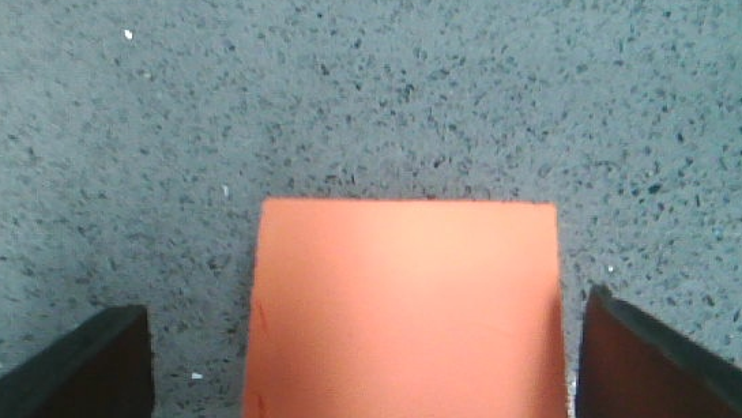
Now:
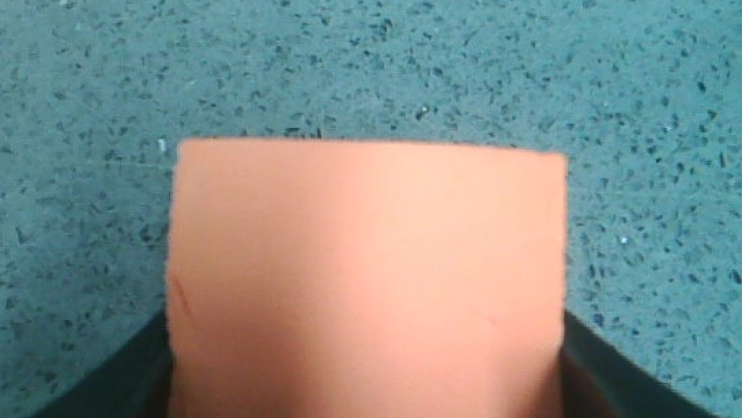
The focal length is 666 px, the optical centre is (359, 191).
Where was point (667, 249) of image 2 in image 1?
[649, 277]
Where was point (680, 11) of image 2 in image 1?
[661, 73]
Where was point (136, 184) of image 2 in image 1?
[205, 222]
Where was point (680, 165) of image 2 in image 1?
[660, 205]
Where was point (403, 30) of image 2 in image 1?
[423, 93]
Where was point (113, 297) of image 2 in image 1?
[186, 314]
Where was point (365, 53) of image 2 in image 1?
[391, 113]
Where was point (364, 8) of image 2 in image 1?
[390, 76]
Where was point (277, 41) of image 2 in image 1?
[319, 104]
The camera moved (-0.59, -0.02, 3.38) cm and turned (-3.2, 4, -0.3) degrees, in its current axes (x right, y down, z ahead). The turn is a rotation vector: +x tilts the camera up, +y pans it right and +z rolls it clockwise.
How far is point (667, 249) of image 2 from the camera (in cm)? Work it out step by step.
In image 1: (649, 277)
Lens distortion: small
With the camera's turn undone = (649, 277) rotated by (3.2, -4, 0.3) degrees = (593, 239)
Disparity in x = 593 - 667 = -74 px
Pixels from centre = 593 - 359 = 234 px
Depth = (focal length × move right - pixels from centre × move ahead) / disparity = (666 × (-0.59) - 234 × 3.38) / (-74) = (-392.94 - 790.92) / (-74) = -1183.86 / (-74) = 16.0 cm
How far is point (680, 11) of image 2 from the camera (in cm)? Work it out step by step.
In image 1: (661, 73)
Lens distortion: small
With the camera's turn undone = (661, 73) rotated by (3.2, -4, 0.3) degrees = (610, 40)
Disparity in x = 610 - 680 = -70 px
Pixels from centre = 610 - 359 = 251 px
Depth = (focal length × move right - pixels from centre × move ahead) / disparity = (666 × (-0.59) - 251 × 3.38) / (-70) = (-392.94 - 848.38) / (-70) = -1241.32 / (-70) = 17.7 cm
